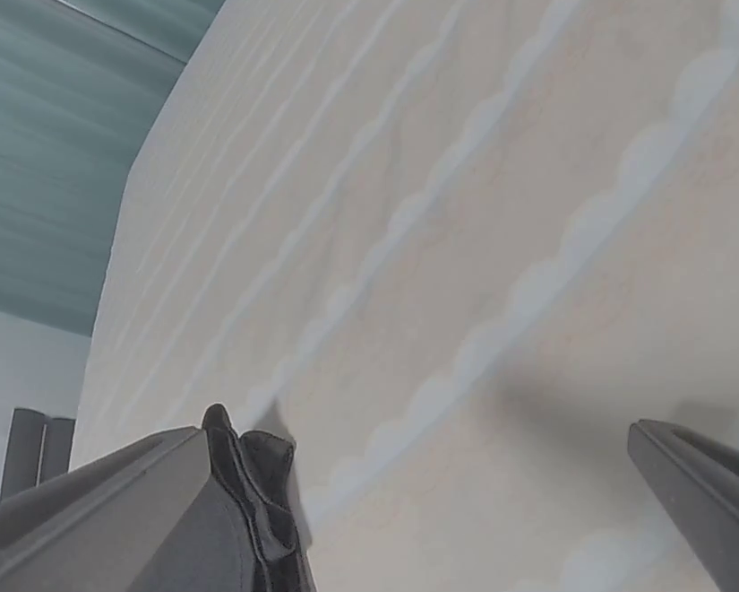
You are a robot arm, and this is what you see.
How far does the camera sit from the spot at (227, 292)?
The depth is 14.0 in.
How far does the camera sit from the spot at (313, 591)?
The depth is 7.7 in.
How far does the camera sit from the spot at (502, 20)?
The depth is 7.4 in.
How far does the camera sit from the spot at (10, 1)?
The depth is 44.3 in.
